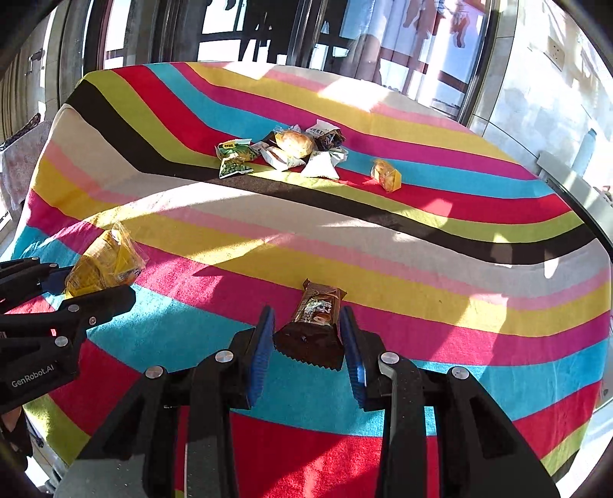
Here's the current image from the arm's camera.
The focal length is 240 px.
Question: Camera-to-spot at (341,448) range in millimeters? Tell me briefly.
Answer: Roughly 107 mm.

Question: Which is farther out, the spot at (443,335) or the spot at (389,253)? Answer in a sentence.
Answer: My answer is the spot at (389,253).

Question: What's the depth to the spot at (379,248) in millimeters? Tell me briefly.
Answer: Roughly 251 mm from the viewpoint.

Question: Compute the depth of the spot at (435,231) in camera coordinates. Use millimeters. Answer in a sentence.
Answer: Its depth is about 309 mm.

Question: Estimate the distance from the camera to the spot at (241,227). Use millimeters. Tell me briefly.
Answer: Close to 232 mm.

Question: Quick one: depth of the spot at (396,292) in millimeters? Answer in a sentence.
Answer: The spot at (396,292) sits about 209 mm away.

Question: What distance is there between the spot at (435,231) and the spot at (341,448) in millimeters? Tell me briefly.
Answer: 303 mm

